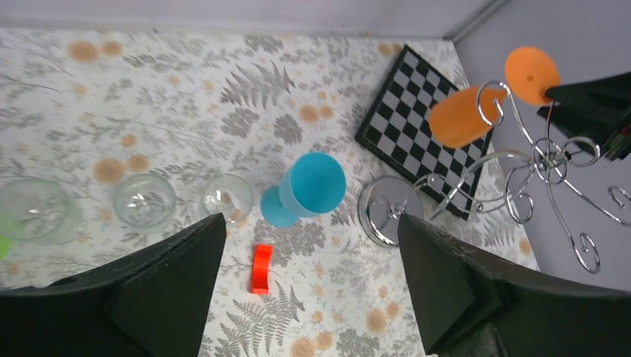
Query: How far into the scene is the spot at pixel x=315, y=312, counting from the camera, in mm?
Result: 539
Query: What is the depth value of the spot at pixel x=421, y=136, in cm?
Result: 71.4
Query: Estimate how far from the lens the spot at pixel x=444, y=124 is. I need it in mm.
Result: 490
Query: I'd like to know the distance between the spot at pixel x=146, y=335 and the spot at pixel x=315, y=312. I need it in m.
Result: 0.495
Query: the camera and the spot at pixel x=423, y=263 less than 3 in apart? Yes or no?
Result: no
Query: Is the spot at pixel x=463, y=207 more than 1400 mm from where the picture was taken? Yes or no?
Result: no
